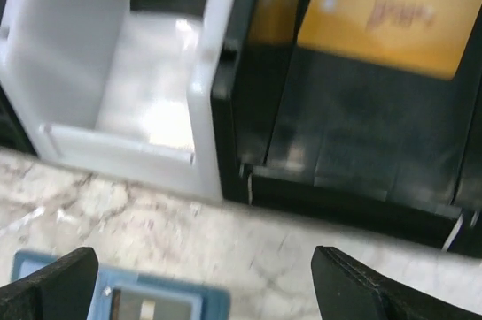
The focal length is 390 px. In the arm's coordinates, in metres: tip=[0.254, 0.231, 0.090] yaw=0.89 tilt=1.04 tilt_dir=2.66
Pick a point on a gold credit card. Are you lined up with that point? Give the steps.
Gold credit card: at (398, 30)
Going straight down, the gripper lands at: (254, 255)
Error right in the image ≈ 0.086 m
Error up in the image ≈ 0.125 m
Image right, in the arm's axes = (cos(yaw), sin(yaw)) = (cos(0.89), sin(0.89)) = (0.629, 0.777)
Image up, in the arm's axes = (-sin(yaw), cos(yaw)) = (-0.777, 0.629)
Move = error right × image right + error up × image up = 0.086 × (0.629, 0.777) + 0.125 × (-0.777, 0.629) = (-0.043, 0.145) m
New position = tip + move = (0.254, 0.231) + (-0.043, 0.145) = (0.211, 0.376) m
Length of the move = √((-0.043)² + 0.145²) = 0.151 m
Lined up (within 0.02 m)? 0.151 ≥ 0.02, so no
